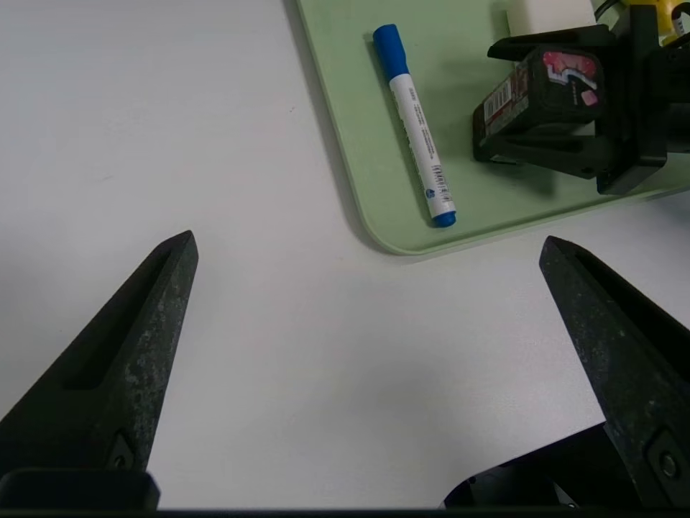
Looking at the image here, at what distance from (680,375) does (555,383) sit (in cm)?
25.7

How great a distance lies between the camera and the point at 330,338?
0.286 metres

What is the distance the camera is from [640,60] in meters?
0.278

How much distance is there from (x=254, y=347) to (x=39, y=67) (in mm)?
216

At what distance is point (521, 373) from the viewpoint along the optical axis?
31.2cm

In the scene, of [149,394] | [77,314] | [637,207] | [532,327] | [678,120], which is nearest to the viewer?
[149,394]

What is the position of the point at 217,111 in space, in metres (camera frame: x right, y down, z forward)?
(-0.083, -0.095, 0.297)

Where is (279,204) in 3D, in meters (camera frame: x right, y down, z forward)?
(-0.042, -0.034, 0.295)

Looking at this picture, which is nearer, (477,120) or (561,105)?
(561,105)

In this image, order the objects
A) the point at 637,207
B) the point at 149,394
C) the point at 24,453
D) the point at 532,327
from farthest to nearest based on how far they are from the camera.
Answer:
the point at 637,207 > the point at 532,327 > the point at 149,394 > the point at 24,453

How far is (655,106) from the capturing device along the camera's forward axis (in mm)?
270

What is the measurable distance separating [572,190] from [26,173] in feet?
1.197

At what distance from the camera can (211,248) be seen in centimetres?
28.0

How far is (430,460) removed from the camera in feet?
0.940

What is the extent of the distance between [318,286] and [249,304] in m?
0.044

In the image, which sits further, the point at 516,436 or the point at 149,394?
the point at 516,436

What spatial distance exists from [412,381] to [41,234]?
9.36 inches

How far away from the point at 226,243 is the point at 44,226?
10.3 centimetres

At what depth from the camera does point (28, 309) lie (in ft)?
0.818

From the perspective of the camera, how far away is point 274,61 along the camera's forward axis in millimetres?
313

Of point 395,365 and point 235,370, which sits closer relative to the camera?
point 235,370

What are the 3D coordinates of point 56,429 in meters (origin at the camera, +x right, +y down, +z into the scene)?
(-0.043, 0.025, 0.067)

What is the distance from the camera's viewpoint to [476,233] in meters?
0.323
